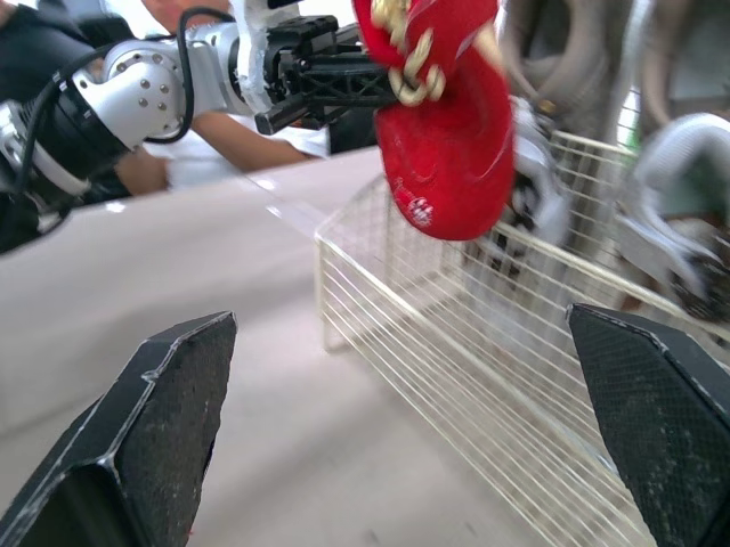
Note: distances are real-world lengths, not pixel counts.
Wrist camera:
> How far is it from the point at [243, 392] over to the point at [146, 368]? Round it. Reply in plain English.
Straight-line distance, the point at [243, 392] to the point at [146, 368]: 11 inches.
> Please identify which of the point at [243, 392] and the point at [146, 368] is nearest the camera. Answer in a sentence.
Of the two, the point at [243, 392] and the point at [146, 368], the one nearest the camera is the point at [146, 368].
> Estimate the true distance between the point at [317, 422] and the point at [128, 381]. Round it. Answer in a sentence.
In the real scene, the point at [317, 422] and the point at [128, 381] are separated by 10 inches, point to point.
> What's the front-to-back distance from the point at [473, 47] to the point at [335, 447], relative to the camera? Round it. Answer in a sentence.
The depth of the point at [335, 447] exceeds that of the point at [473, 47] by 4 inches.
> How far is the point at [479, 109] from me, looking through this camera? Round it. Answer in a sentence.
The camera sees the point at [479, 109] at a depth of 8 inches.
> Find the distance between the point at [479, 109] and the point at [335, 447]. Round it. Answer in a sentence.
The straight-line distance between the point at [479, 109] and the point at [335, 447] is 9 inches.
> As seen in the photo, which lies farther from the camera: the point at [128, 381] or the point at [317, 422]? Answer in a sentence.
Ranking the point at [128, 381] and the point at [317, 422] by depth, the farther comes out as the point at [317, 422].
